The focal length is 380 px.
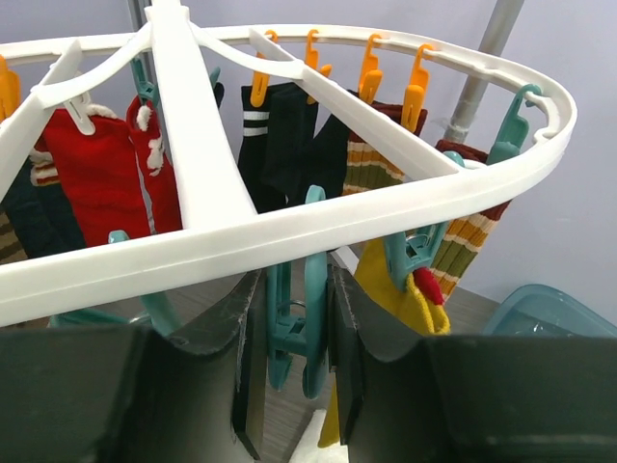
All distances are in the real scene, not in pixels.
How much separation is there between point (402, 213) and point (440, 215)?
14 mm

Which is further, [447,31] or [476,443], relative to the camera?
[447,31]

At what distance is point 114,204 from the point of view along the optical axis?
399mm

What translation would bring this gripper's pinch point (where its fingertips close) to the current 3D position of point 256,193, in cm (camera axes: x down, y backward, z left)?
(-6.4, -31.5, 6.2)

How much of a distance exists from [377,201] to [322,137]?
31.4 cm

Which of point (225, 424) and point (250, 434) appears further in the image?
point (250, 434)

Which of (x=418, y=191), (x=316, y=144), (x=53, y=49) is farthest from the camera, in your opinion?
(x=316, y=144)

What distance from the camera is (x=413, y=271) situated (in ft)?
0.57

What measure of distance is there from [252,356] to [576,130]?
0.53m

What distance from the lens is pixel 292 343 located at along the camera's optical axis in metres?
0.13

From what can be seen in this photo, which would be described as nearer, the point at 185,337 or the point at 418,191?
the point at 185,337

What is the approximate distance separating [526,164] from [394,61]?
39.7cm

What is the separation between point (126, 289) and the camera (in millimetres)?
100

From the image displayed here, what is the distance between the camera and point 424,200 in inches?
4.70

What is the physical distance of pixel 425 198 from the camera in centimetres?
12.0

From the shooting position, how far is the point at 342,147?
0.41 meters

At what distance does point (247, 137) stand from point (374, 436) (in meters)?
0.38

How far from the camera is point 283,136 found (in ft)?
1.36

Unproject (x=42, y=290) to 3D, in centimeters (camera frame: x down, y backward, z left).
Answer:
(1.5, -9.6, 6.8)

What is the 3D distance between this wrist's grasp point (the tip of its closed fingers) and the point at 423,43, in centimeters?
25.7

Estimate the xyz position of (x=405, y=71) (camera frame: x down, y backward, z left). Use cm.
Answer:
(-20.5, -48.5, -12.3)

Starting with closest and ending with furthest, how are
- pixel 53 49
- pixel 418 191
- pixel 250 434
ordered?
pixel 250 434
pixel 418 191
pixel 53 49

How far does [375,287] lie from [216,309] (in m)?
0.12

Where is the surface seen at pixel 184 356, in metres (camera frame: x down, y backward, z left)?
(0.014, -0.043, 0.014)

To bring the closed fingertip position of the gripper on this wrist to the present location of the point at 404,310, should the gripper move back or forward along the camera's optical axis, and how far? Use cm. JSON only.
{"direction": "forward", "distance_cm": 2.9}

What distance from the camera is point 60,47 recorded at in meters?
0.30

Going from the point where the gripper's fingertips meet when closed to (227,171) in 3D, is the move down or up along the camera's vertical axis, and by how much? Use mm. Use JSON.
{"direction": "up", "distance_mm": 39}
